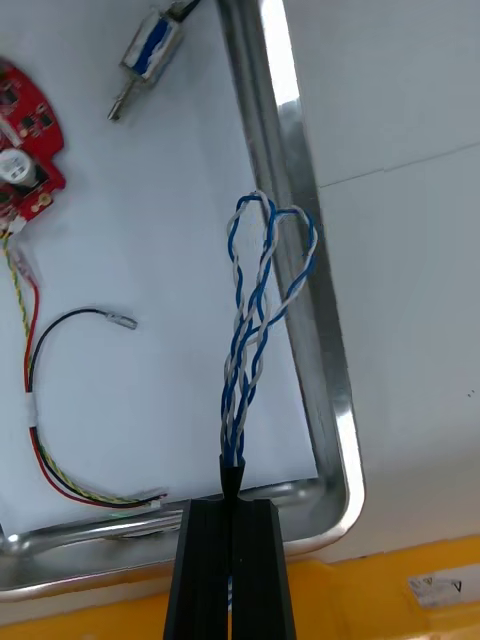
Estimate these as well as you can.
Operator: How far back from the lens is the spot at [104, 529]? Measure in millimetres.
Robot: 255 millimetres.
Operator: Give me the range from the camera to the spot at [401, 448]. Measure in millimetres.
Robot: 245 millimetres.
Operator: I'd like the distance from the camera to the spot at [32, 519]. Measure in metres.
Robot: 0.259 metres.
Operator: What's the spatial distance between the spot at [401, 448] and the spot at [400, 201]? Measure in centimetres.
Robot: 14.9 centimetres.
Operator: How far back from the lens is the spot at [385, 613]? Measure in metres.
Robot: 0.219 metres.
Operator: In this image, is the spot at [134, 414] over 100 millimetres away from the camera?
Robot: Yes.
